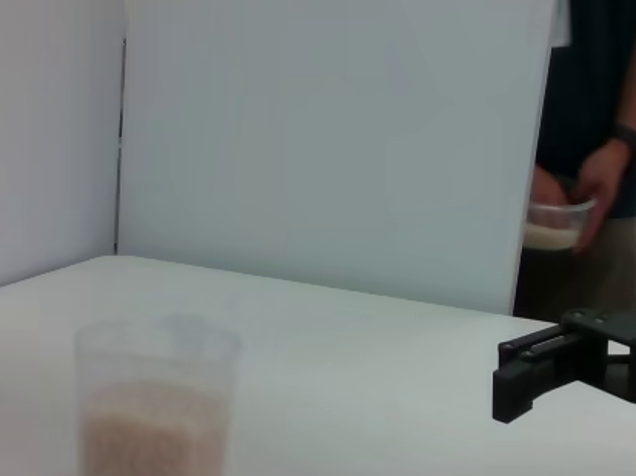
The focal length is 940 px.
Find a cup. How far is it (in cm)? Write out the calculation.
Pixel: (157, 379)
Edge pixels: (79, 425), (228, 425)
Size in the image = 228 - 79 = 149 px
Actual size ~ 6.0 cm
Distance from the camera = focal length * actual size / size in the image = 940 * 6.0 / 149 = 37.9 cm
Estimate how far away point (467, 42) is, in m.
0.750
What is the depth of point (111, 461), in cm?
37.7
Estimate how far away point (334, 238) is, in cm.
81.9
